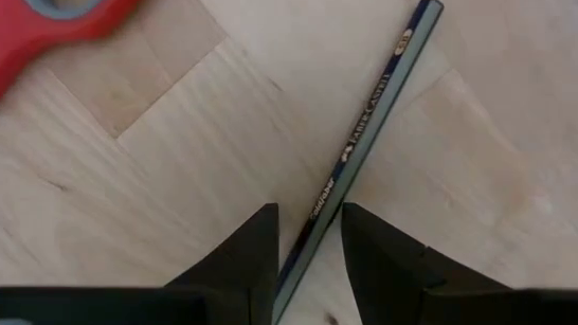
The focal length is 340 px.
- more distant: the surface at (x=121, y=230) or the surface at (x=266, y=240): The surface at (x=121, y=230)
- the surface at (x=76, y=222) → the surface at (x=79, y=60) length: 5.0 cm
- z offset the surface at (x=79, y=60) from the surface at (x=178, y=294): 6.4 cm
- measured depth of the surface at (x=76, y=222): 10.5 cm
